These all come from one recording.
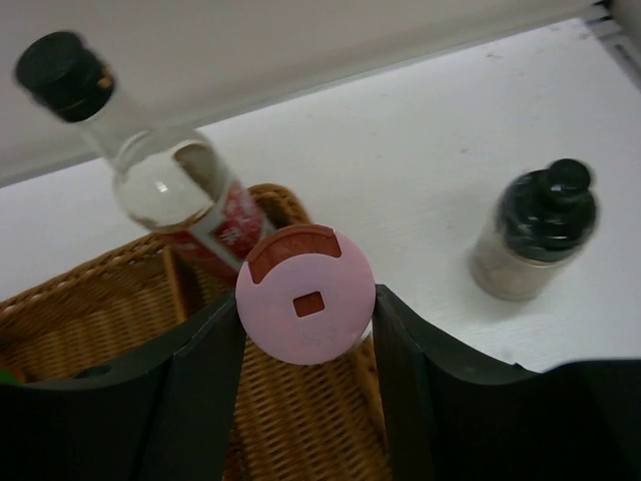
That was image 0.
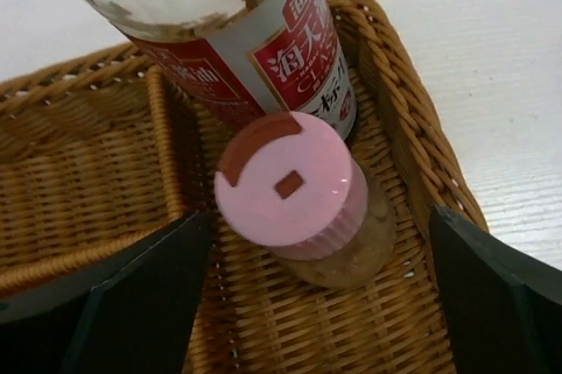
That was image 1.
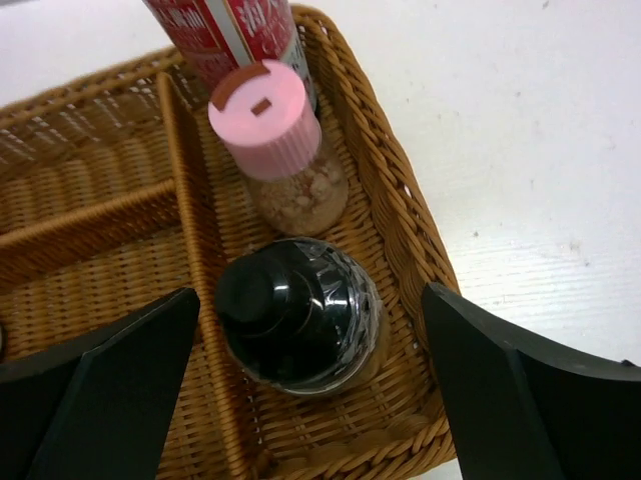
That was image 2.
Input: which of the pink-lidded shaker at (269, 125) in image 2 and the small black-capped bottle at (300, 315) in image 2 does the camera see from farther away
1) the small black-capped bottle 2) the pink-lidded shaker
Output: 2)
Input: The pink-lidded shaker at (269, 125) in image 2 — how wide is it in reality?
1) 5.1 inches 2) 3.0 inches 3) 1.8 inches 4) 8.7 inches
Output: 3)
